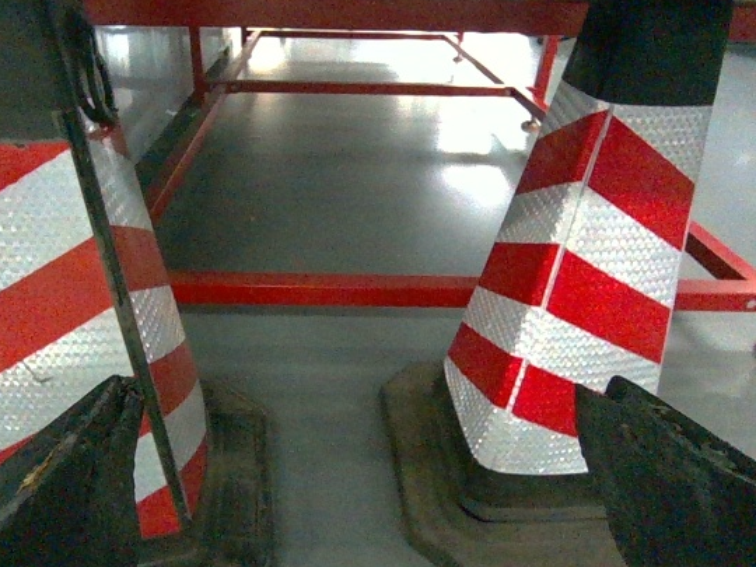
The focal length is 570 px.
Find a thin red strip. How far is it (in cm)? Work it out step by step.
Position in the image: (590, 298)
Opposite edges: (597, 336), (623, 284)
Size in pixels = sqrt((623 - 597)^2 + (336 - 284)^2) = 58 px
Actual size: about 5.9 cm
Depth = focal length * actual size / size in pixels = 570 * 5.9 / 58 = 58.0 cm
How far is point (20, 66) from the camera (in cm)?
36.8
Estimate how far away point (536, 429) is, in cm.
61.7
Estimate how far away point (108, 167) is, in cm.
42.7
